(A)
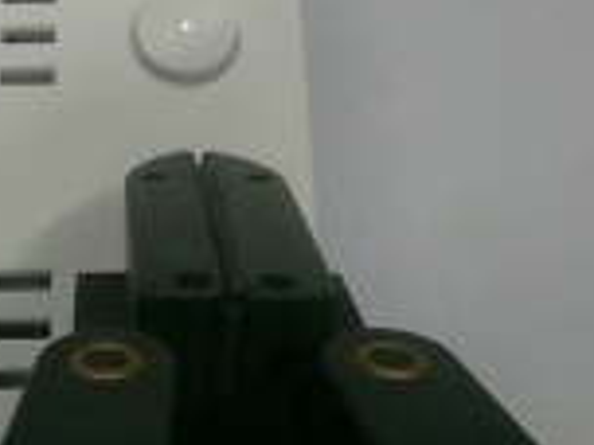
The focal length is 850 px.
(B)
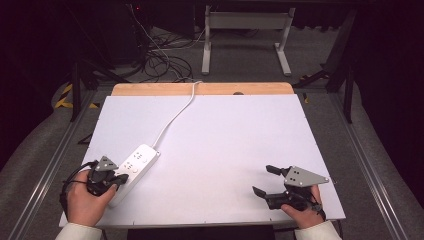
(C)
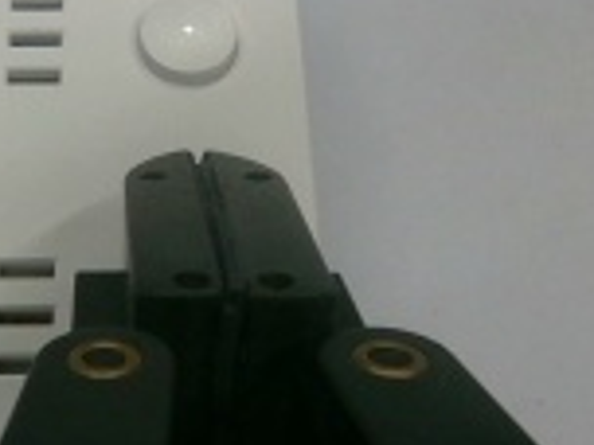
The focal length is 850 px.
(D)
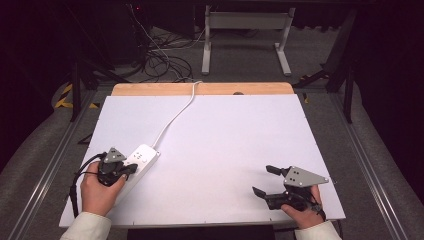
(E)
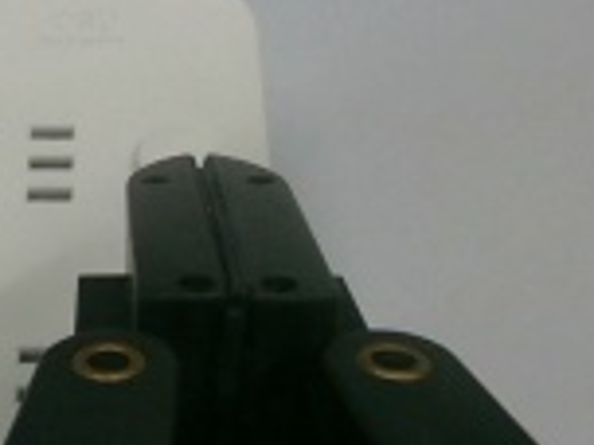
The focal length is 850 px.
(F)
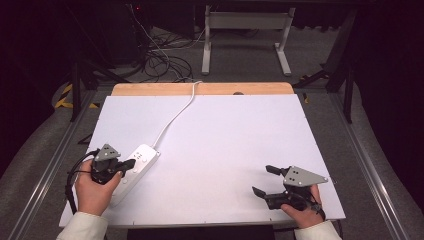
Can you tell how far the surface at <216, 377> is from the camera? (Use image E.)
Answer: 8.0 centimetres.
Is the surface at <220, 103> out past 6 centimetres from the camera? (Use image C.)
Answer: Yes.
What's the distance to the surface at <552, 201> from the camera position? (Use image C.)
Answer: 16.2 centimetres.
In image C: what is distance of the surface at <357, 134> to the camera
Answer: 16.2 centimetres.
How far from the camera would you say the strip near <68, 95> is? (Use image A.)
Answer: 11.8 centimetres.
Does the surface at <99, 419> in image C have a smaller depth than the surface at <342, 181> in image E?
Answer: Yes.
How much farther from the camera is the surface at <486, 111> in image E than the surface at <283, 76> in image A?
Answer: 8.6 centimetres.
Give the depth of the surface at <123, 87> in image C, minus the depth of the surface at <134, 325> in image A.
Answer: 4.3 centimetres.
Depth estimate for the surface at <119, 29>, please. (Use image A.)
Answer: 12.3 centimetres.
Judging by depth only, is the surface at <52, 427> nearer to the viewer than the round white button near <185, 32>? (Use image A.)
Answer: Yes.
